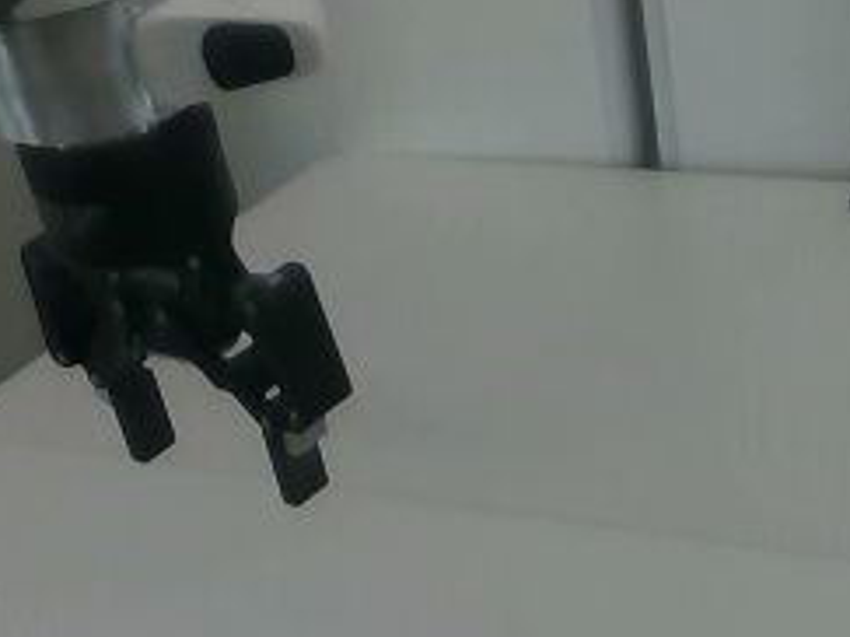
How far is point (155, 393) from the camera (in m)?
0.92
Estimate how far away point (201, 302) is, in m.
0.83
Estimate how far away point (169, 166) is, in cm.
79.3
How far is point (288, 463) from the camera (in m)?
0.86
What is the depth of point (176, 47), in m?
0.76
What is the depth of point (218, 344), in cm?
84.4
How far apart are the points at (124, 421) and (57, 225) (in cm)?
12.1
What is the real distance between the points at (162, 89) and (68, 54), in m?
0.04
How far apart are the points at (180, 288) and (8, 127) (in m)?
0.09
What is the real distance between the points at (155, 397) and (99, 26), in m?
0.21
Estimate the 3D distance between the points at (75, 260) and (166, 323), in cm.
4.3
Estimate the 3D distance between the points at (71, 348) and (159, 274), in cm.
8.6
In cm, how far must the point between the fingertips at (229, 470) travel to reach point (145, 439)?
4.5
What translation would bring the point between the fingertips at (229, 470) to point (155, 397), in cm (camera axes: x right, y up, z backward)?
-3.4, 3.3, -1.5
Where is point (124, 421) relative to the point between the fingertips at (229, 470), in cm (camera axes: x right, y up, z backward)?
-4.6, 2.1, -0.5
